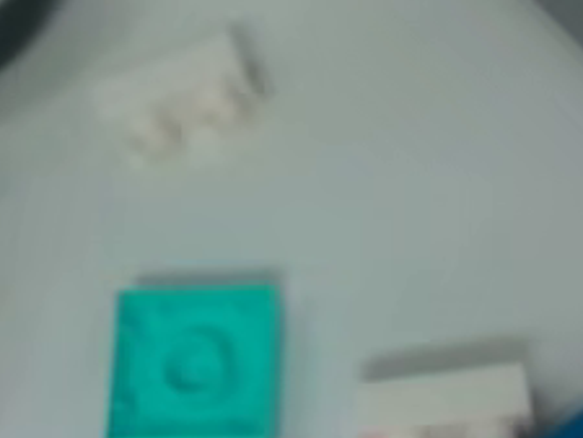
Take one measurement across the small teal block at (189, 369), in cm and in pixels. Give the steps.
Actual span ~ 3.3 cm
Edge pixels: (115, 369), (278, 369)
Span in pixels = 278 - 115 = 163 px
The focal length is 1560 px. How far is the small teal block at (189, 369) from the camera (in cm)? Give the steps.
Depth = focal length * actual span / span in pixels = 1560 * 3.3 / 163 = 31.6 cm
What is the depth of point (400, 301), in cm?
31.3
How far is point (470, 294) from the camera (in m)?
0.31
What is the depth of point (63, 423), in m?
0.32
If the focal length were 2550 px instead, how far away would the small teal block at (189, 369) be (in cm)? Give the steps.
Depth = focal length * actual span / span in pixels = 2550 * 3.3 / 163 = 51.6 cm
